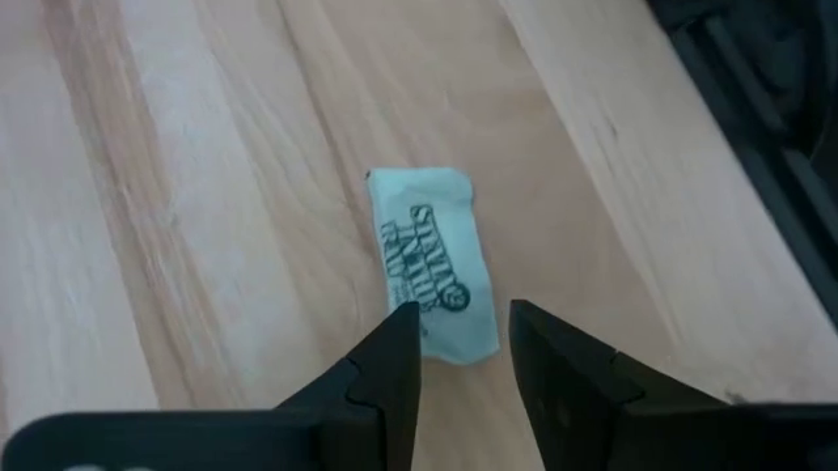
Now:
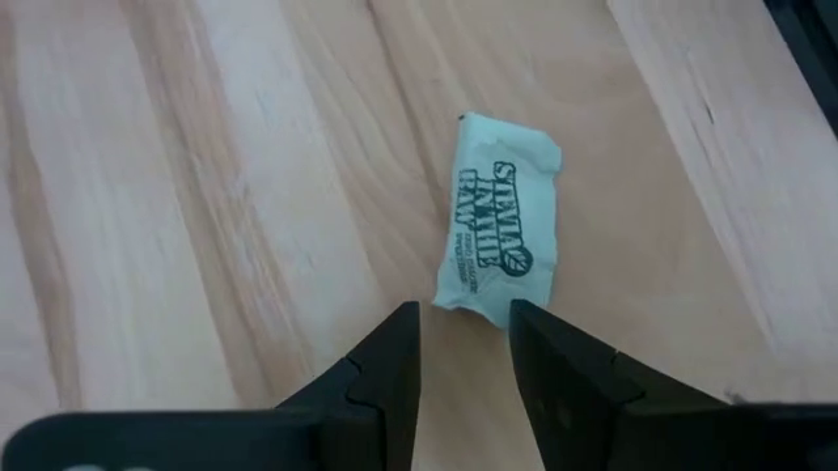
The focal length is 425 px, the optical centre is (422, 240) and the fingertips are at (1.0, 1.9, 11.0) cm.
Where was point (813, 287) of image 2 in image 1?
[714, 288]
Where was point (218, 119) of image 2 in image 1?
[147, 151]
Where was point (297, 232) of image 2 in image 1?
[224, 259]
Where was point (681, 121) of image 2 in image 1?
[589, 141]
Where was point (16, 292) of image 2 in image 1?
out of view
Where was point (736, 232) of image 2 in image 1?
[642, 242]
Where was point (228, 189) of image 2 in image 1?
[157, 217]
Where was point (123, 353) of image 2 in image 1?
[51, 384]
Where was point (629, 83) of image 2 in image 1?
[537, 104]
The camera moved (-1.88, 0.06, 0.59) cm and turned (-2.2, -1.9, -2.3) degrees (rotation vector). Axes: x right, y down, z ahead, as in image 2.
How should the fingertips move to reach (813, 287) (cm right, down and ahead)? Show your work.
Match in image 1: (714, 288)
Lens distortion: small
Without the rotation = (714, 288) rotated by (2.2, 1.9, 2.3) degrees = (732, 285)
Shift in x = 732 − 813 = -81 px
Pixels from centre = 732 − 422 = 310 px
Depth = (focal length × move right − pixels from centre × move ahead) ÷ shift = (425 × (-1.88) − 310 × 0.59) ÷ (-81) = (-799 − 182.9) ÷ (-81) = -981.9 ÷ (-81) = 12.1 cm
Right of the camera ≈ 11.3 cm
Down from the camera ≈ 1.4 cm
From the fingertips = (right, down, depth) − fingertips = (11.3, 1.4, 12.1) − (1.0, 1.9, 11.0) = (10.3, -0.5, 1.1) cm
Between the fingers? no
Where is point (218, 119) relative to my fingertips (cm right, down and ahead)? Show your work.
Match in image 1: (147, 151)
Lens distortion: small
Without the rotation = (147, 151) rotated by (2.2, 1.9, 2.3) degrees = (168, 125)
Shift in x = 168 − 218 = -50 px
Pixels from centre = 168 − 422 = -254 px
Depth = (focal length × move right − pixels from centre × move ahead) ÷ shift = (425 × (-1.88) − (-254) × 0.59) ÷ (-50) = (-799 − (-149.86)) ÷ (-50) = -649.14 ÷ (-50) = 13.0 cm
Right of the camera = (x − centre x) × depth ÷ focal length = (218 − 422) × 13.0 ÷ 425 = -6.2 cm
Down from the camera = (y − centre y) × depth ÷ focal length = (119 − 240) × 13.0 ÷ 425 = -3.7 cm
From the fingertips = (right, down, depth) − fingertips = (-6.2, -3.7, 13.0) − (1.0, 1.9, 11.0) = (-7.2, -5.6, 2.0) cm
Between the fingers? no
